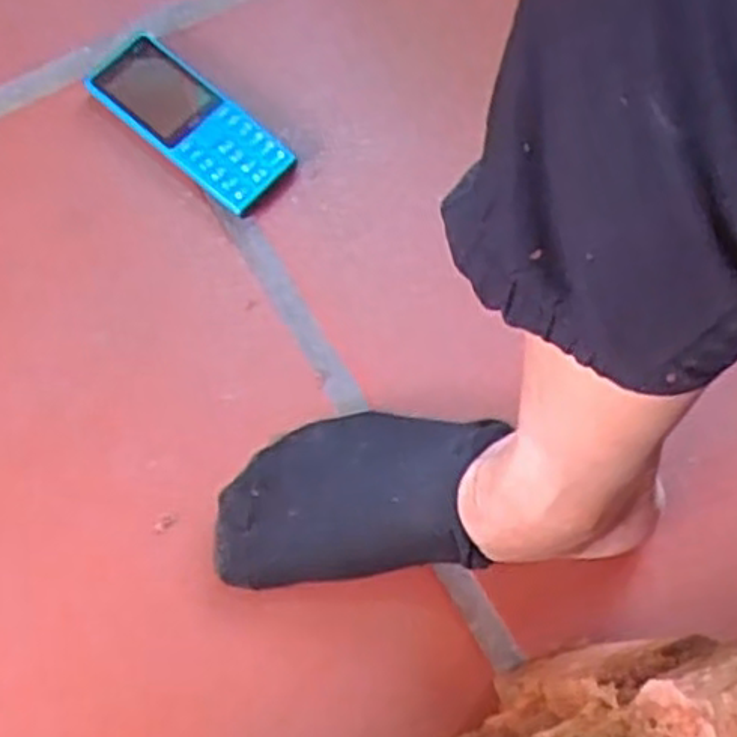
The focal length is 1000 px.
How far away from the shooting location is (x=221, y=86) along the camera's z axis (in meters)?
0.607

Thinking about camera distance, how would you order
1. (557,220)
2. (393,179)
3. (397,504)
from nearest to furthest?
(557,220), (397,504), (393,179)

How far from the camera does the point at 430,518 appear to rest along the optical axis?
0.492 metres

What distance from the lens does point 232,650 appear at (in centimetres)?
51.6

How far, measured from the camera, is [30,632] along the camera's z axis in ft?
1.692

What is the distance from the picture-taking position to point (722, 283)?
235 mm

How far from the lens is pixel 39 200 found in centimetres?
59.6

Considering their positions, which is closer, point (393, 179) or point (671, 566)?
point (671, 566)

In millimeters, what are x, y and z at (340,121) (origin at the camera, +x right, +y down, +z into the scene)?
(-17, -151, 618)

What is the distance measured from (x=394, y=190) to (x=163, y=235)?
5.51 inches

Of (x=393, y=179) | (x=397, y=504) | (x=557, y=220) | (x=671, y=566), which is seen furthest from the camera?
(x=393, y=179)

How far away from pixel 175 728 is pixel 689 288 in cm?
37.2

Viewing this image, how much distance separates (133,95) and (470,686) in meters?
0.390

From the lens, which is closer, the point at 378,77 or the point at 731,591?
the point at 731,591

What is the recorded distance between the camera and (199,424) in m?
0.555

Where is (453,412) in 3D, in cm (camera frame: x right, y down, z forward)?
(4.8, 2.5, 56.1)

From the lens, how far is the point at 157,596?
52.3cm

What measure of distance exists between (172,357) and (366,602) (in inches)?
6.96

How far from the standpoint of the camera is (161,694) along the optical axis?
50.6 cm

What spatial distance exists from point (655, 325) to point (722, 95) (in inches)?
3.51

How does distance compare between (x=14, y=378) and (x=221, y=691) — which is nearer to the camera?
(x=221, y=691)

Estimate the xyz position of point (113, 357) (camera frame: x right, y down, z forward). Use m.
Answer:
(-0.146, -0.006, 0.572)

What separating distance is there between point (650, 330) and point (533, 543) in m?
0.234
